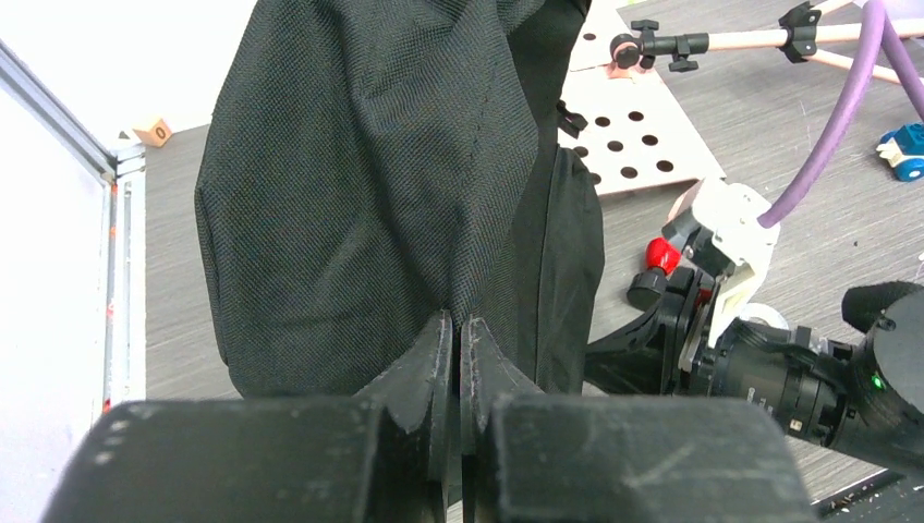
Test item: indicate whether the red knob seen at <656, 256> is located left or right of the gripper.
right

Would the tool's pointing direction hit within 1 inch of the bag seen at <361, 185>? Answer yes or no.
no

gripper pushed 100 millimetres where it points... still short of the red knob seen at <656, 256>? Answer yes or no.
yes

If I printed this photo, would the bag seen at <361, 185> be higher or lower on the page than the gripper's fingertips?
higher

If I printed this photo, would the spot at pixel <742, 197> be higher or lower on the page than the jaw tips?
higher

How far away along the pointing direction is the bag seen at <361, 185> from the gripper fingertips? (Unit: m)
roughly 0.036 metres

